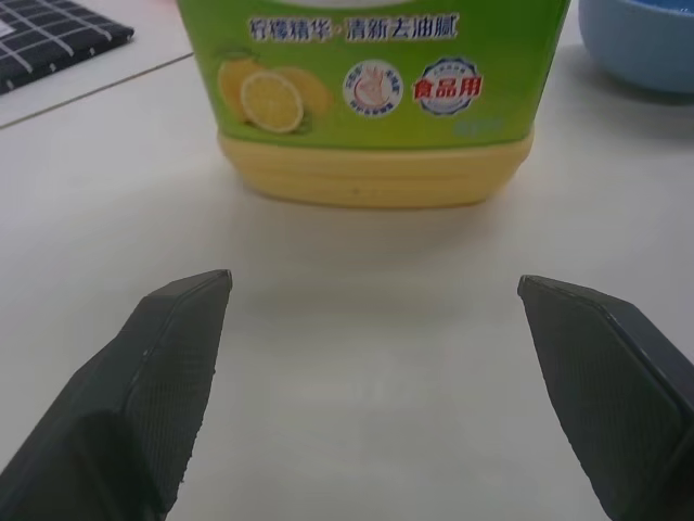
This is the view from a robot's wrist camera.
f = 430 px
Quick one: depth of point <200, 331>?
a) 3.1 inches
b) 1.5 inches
a
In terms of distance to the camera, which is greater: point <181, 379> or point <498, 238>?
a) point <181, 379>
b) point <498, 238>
b
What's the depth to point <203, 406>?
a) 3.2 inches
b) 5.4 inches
a
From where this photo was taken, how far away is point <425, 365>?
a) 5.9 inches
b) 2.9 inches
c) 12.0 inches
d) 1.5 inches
a
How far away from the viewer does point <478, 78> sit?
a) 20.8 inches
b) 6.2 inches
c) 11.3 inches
b
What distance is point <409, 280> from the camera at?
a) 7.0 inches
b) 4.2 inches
a
